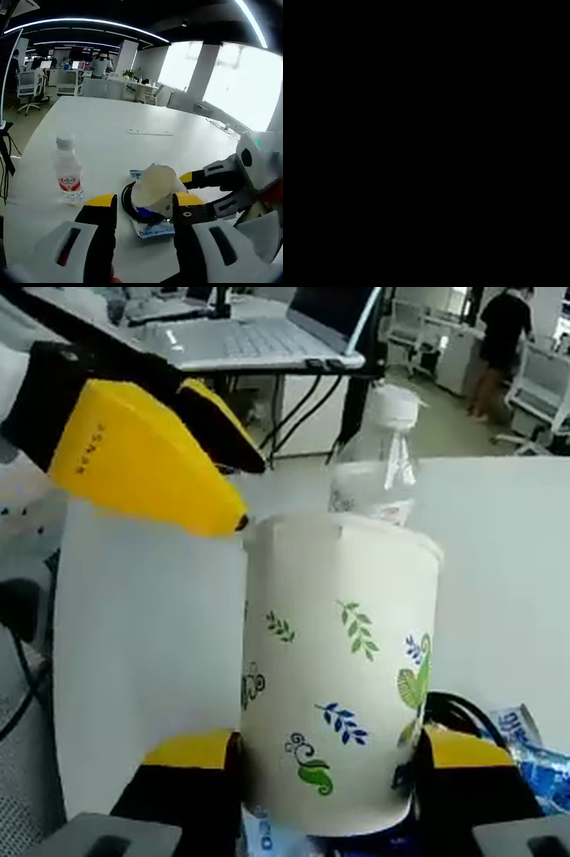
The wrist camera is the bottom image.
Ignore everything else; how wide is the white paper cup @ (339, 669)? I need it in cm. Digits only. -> 4.9
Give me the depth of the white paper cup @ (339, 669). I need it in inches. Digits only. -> 3.4
